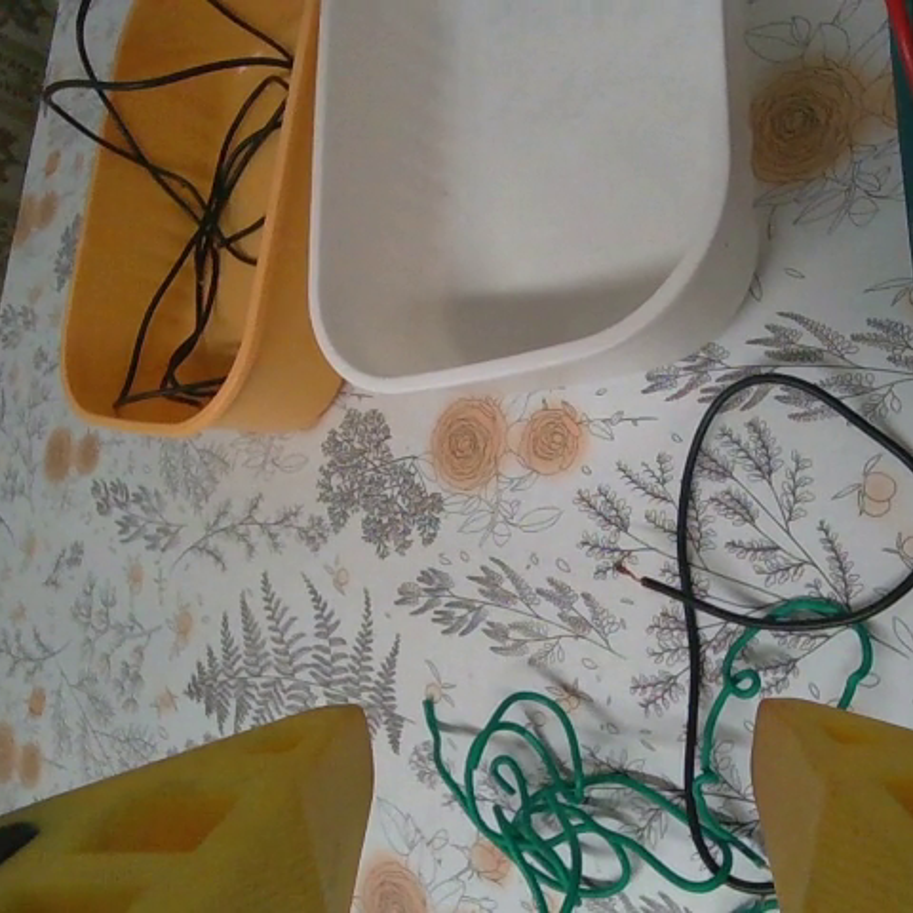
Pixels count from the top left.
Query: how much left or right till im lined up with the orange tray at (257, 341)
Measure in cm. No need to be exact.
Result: Measured sideways from the fingers, the position of the orange tray at (257, 341) is 12cm left.
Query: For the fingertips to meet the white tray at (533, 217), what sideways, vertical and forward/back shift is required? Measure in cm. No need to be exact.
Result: Seen from the gripper's frame, the fingertips reach the white tray at (533, 217) by moving 1cm left, 3cm up and 25cm forward.
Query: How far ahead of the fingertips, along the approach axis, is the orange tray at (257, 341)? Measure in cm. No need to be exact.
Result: Looking down the gripper's axis, the fingertips are behind the orange tray at (257, 341) by 22cm.
